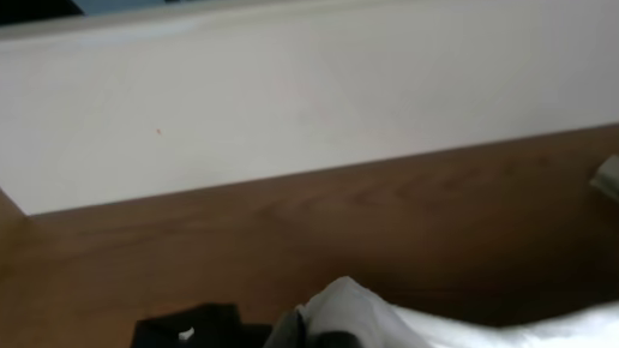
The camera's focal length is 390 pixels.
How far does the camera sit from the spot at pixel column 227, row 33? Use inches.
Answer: About 24.9 in from the camera.
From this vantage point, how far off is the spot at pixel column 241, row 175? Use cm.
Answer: I'd say 86.4 cm.
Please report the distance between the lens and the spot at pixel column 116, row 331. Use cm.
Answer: Its depth is about 64.5 cm.
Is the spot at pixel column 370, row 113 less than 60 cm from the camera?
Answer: no
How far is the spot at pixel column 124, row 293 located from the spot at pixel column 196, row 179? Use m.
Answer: Approximately 0.271 m.
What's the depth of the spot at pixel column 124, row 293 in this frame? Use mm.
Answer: Estimated at 694 mm.
